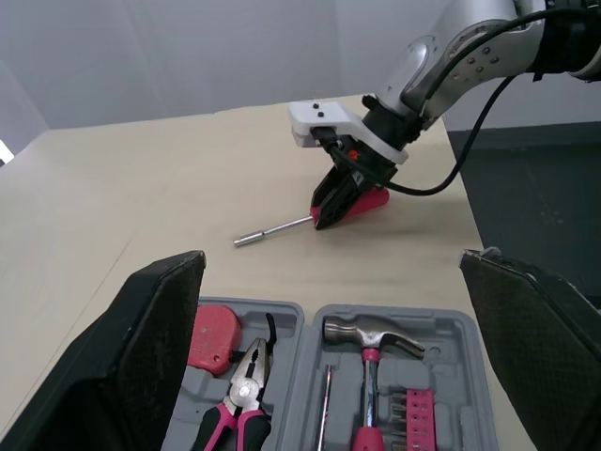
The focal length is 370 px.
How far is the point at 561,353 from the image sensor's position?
64 millimetres

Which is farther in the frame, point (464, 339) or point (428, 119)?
point (428, 119)

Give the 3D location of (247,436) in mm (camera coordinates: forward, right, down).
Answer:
(234, -35, 134)

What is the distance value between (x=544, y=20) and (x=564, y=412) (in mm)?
275

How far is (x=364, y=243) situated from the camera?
359 mm

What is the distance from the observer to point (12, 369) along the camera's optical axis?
1.080 feet

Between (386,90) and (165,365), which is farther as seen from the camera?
(386,90)

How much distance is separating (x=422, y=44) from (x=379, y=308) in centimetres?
21.4

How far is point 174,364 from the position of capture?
0.248ft

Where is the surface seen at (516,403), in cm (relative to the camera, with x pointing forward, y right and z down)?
(7.7, 4.5, 3.7)

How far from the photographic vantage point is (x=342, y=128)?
0.311 meters

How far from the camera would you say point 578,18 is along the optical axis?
24.6 cm

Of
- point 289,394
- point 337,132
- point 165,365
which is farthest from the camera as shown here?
point 337,132

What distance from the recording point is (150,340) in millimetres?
65

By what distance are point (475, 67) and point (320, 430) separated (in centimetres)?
27.4

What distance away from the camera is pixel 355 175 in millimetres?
337

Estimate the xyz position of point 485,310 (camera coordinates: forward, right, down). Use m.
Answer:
(0.089, 0.044, 0.020)

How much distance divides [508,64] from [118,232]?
0.440 m

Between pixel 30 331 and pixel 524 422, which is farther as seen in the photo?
pixel 30 331

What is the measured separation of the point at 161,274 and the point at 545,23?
29.8 centimetres

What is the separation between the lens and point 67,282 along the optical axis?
406mm

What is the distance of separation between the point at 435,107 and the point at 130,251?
13.89 inches

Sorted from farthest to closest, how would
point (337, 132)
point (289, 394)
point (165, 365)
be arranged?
point (337, 132) > point (289, 394) > point (165, 365)
